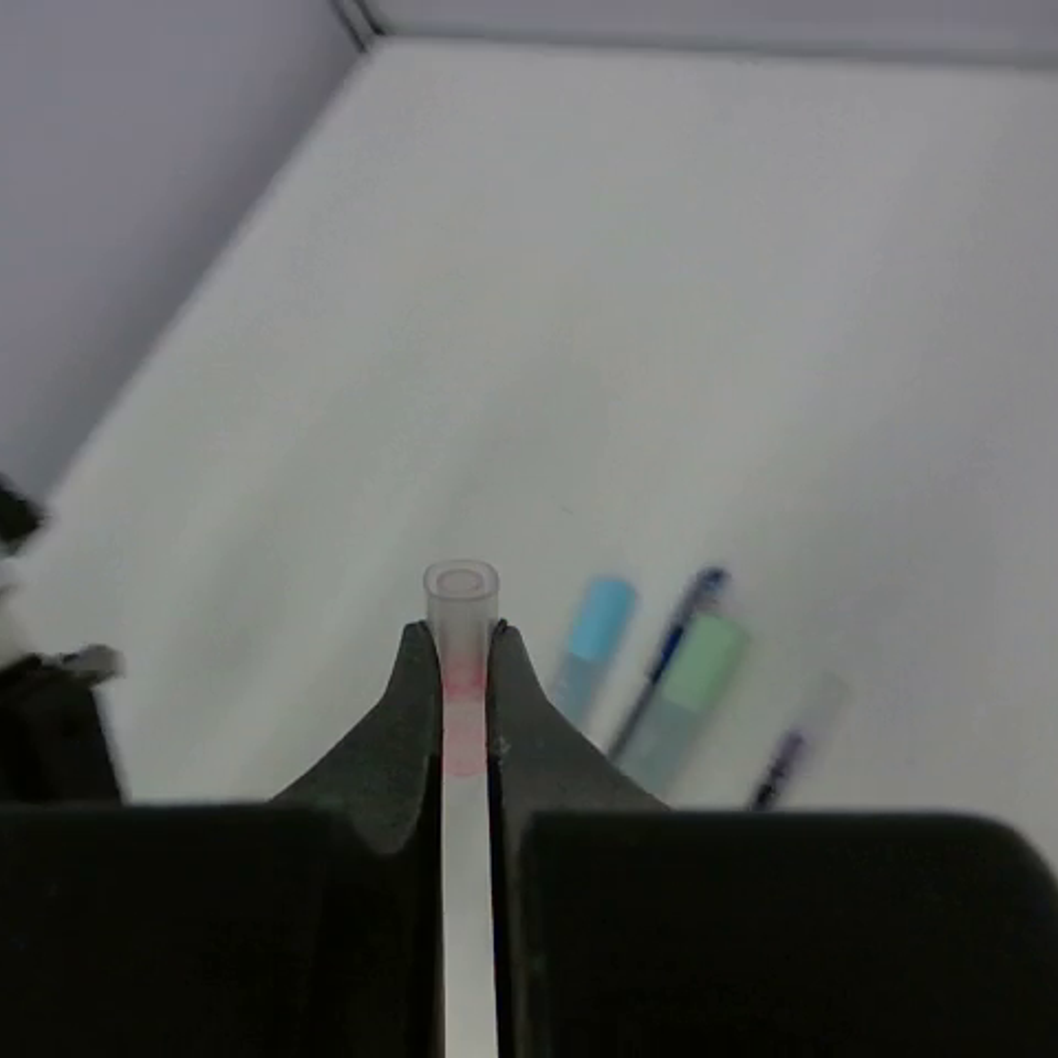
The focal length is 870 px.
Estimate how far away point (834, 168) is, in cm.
51.1
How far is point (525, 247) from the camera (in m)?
0.593
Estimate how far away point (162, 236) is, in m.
0.762
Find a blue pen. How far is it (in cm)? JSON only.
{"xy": [702, 594], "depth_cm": 43.1}
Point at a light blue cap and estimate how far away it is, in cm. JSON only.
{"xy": [609, 600], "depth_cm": 44.1}
